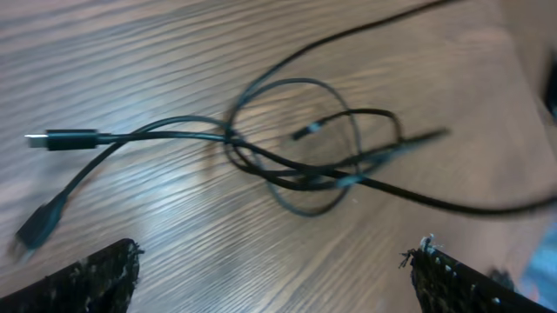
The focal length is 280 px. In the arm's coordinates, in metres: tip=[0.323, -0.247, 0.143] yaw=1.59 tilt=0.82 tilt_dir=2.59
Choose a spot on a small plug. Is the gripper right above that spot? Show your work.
Small plug: pixel (33, 233)
Spot straight below the gripper: (182, 232)
Offset right in the picture ≈ -0.094 m
Offset up in the picture ≈ 0.001 m
Picture right, in the arm's axes = (cos(yaw), sin(yaw)) = (cos(1.59), sin(1.59)) = (-0.019, 1.000)
Picture up, in the arm's axes = (-sin(yaw), cos(yaw)) = (-1.000, -0.019)
Move = offset right * picture right + offset up * picture up = -0.094 * (-0.019, 1.000) + 0.001 * (-1.000, -0.019) = (0.001, -0.094) m
Target = tip + move = (0.323, -0.247) + (0.001, -0.094) = (0.324, -0.341) m
Length of the move = sqrt(0.001^2 + (-0.094)^2) = 0.094 m
Lined up (within 0.02 m)? 0.094 >= 0.02, so no
